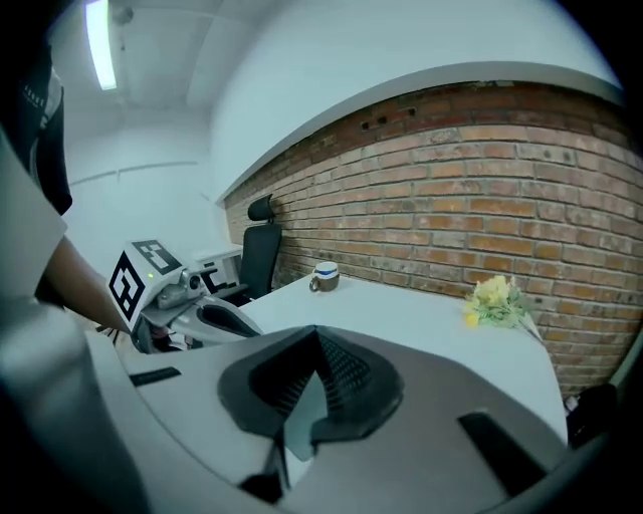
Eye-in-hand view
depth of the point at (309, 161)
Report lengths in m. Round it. 0.76
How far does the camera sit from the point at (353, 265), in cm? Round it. 73
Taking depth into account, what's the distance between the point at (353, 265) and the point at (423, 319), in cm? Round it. 44
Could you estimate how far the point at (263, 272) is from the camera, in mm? 931
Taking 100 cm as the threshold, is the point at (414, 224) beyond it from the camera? no
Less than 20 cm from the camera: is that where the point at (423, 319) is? no
